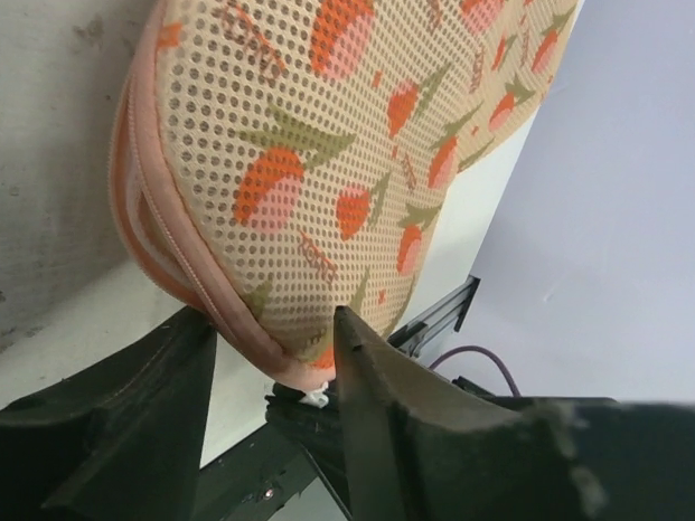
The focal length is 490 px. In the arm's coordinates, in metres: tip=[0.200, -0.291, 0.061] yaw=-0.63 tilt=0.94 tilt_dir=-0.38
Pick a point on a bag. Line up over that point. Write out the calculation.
Bag: at (320, 95)
Spot straight below the gripper: (270, 313)
Gap right in the image ≈ 0.025 m
Gap up in the image ≈ 0.060 m
Image right, in the arm's axes = (cos(yaw), sin(yaw)) = (cos(-0.63), sin(-0.63)) = (0.808, -0.589)
Image up, in the arm's axes = (-sin(yaw), cos(yaw)) = (0.589, 0.808)
Move = gap right × image right + gap up × image up = 0.025 × (0.808, -0.589) + 0.060 × (0.589, 0.808) = (0.056, 0.034) m
New position = tip + move = (0.200, -0.291) + (0.056, 0.034) = (0.256, -0.257) m
Distance to move = √(0.056² + 0.034²) = 0.066 m
Already lined up (within 0.02 m)? 0.066 ≥ 0.02, so no
